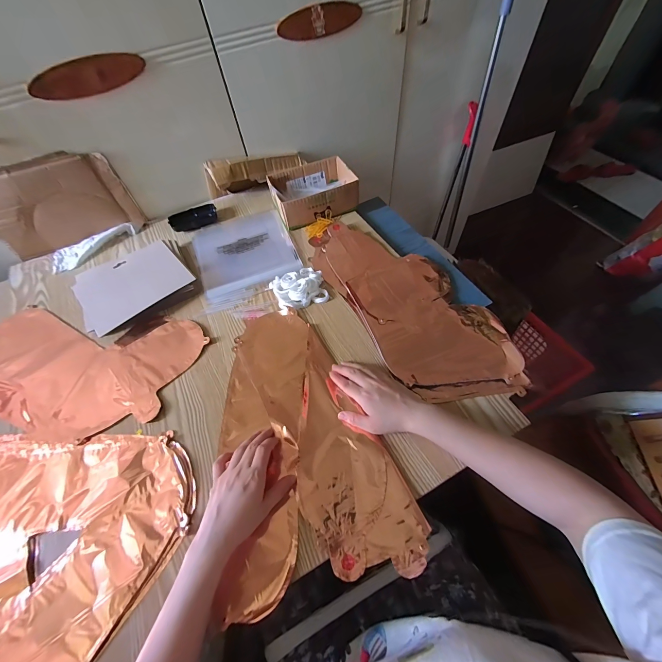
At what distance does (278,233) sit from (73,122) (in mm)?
434

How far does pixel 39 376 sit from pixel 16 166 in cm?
41.0

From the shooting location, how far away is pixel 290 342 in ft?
1.716

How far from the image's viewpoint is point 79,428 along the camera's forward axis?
46.1cm

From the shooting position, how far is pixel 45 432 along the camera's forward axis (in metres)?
0.466

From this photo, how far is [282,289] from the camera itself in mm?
571

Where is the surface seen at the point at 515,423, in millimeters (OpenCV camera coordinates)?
(266, 134, 424)

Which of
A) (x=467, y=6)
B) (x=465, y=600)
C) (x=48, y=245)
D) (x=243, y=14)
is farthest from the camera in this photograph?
(x=467, y=6)

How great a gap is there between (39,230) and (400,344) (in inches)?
32.79

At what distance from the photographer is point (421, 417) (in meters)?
0.395

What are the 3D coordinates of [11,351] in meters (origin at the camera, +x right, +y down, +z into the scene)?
(-0.609, 0.040, 0.561)

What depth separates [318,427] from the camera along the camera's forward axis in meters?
0.432

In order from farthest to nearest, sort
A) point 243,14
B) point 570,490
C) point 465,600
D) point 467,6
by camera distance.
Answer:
point 467,6 > point 243,14 > point 465,600 > point 570,490

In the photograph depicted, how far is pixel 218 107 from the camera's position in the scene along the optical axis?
67.1cm

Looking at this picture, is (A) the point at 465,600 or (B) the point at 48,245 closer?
(A) the point at 465,600

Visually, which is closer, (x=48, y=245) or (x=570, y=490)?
(x=570, y=490)

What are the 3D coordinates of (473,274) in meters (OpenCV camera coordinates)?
(0.429, -0.171, 0.887)

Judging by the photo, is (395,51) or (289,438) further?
(395,51)

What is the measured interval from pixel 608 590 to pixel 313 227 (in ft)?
2.261

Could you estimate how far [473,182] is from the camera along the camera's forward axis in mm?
1292

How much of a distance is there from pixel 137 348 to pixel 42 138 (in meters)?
0.442

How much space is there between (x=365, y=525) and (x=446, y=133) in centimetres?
121.4

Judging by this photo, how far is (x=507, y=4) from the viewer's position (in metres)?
0.721
